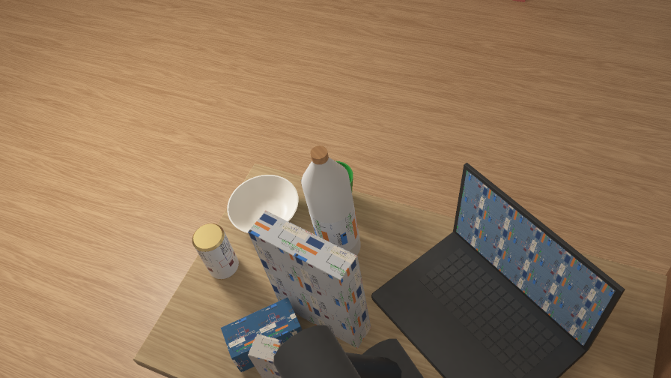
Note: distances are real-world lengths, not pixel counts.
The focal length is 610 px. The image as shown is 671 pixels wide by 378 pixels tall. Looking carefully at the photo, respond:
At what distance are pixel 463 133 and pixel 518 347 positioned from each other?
1350 millimetres

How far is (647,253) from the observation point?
77.30 inches

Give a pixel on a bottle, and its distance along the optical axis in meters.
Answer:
(331, 201), 1.104 meters

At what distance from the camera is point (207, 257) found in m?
1.220

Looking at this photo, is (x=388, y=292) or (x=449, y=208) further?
(x=449, y=208)

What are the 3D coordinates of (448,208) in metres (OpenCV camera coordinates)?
(0.398, 0.067, 2.163)

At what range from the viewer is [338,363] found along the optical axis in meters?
0.796

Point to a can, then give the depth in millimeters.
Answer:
[215, 250], 1206 millimeters

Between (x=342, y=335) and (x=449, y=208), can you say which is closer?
(x=342, y=335)

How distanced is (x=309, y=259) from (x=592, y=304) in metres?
0.475

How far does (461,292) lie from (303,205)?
0.405m

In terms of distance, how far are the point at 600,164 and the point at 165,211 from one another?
5.249 ft

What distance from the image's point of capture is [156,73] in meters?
2.796

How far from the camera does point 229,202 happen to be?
1.363 m

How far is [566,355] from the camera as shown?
3.602ft

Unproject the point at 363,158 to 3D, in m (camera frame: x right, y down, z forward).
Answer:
(0.107, -0.116, 2.346)

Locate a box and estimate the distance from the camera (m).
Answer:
(262,323), 1.144 m

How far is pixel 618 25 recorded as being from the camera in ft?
8.550

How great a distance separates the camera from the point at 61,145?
2.594 metres

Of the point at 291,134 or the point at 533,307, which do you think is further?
the point at 291,134

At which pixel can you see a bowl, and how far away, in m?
[261,199], 1.404 m
